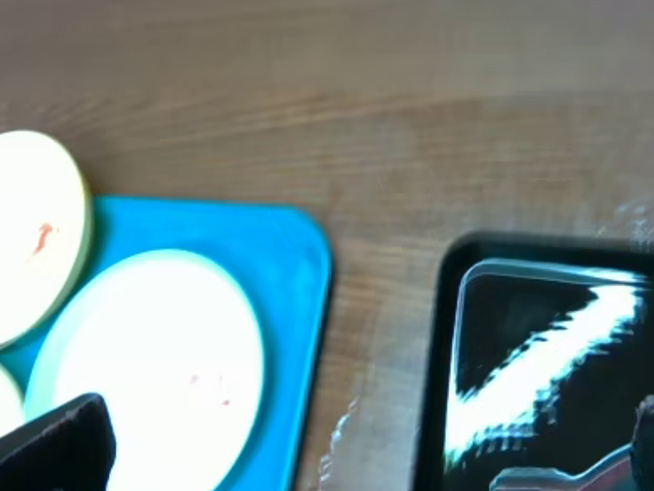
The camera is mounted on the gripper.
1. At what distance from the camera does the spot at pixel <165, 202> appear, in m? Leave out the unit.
0.449
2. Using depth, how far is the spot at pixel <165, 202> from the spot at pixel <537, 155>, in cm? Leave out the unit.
28.8
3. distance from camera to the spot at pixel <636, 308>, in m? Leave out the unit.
0.303
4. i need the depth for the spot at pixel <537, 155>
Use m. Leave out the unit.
0.363
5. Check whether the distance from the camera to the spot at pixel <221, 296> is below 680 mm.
Yes.
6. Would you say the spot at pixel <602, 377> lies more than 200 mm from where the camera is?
Yes.
